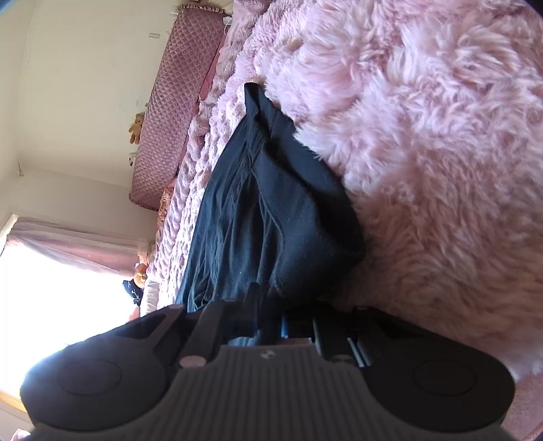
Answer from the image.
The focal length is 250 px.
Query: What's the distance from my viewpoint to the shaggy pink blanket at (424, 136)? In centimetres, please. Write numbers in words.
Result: eight centimetres
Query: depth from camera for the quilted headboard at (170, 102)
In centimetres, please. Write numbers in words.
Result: one hundred eighty centimetres
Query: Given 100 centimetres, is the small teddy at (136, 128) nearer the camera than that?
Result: no
